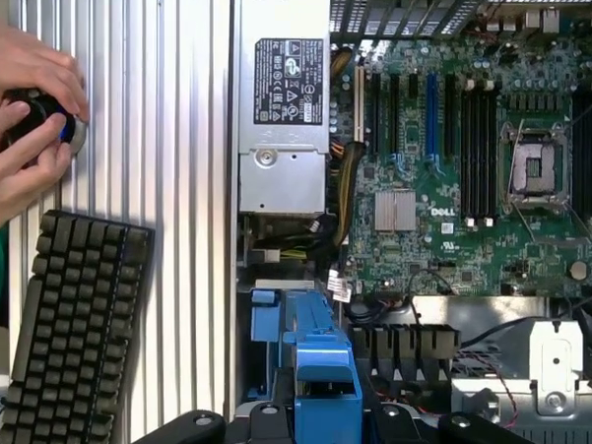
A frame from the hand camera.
[request] camera to the disk at (326, 403) distance pls
[reply] 10.3 centimetres
[request] Tell me the distance from the viewpoint to the spot at (369, 162).
[reply] 42.4 centimetres
[request] Range to the keyboard at (69, 334)?
[reply] 41.3 centimetres
[request] Let me know the depth of the spot at (264, 288).
[reply] 28.8 centimetres
[request] How far off is the spot at (468, 109) from whoever took this picture?
[reply] 42.3 centimetres
[request] Estimate the real-world distance between the disk at (326, 403) and the keyboard at (69, 334).
[reply] 40.9 centimetres
[request] please estimate depth for the spot at (366, 253)
[reply] 42.2 centimetres
